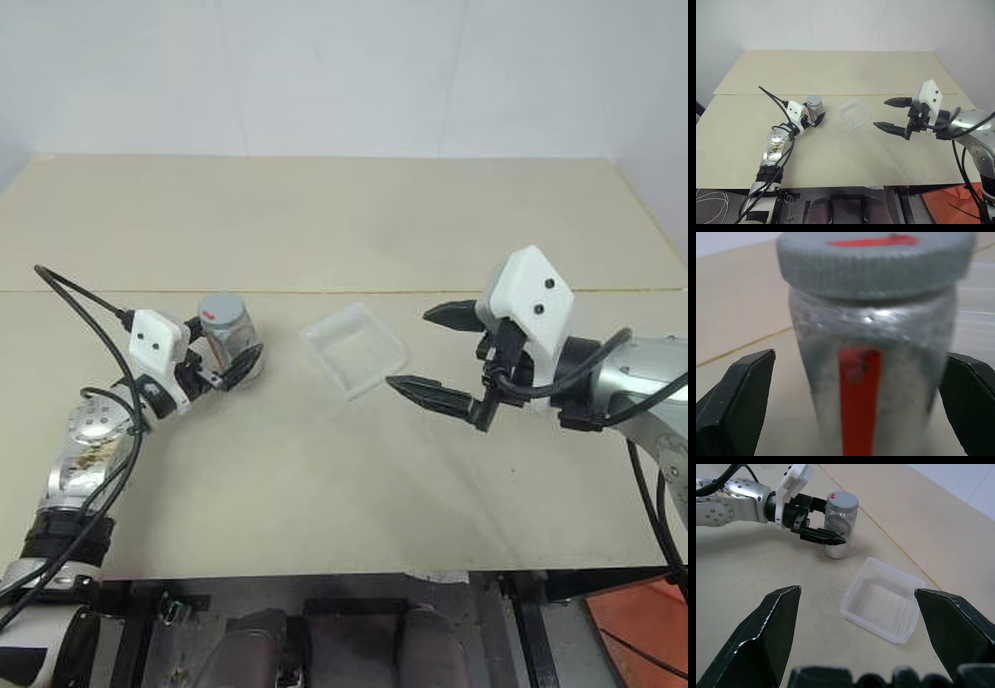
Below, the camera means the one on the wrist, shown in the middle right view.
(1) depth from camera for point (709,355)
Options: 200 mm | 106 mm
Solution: 200 mm
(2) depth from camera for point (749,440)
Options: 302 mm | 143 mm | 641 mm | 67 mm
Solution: 67 mm
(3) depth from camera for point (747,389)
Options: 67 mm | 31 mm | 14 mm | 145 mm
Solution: 67 mm
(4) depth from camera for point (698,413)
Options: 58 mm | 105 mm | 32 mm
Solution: 58 mm
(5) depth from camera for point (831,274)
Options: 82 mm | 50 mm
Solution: 50 mm
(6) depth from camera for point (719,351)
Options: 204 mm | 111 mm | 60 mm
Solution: 204 mm
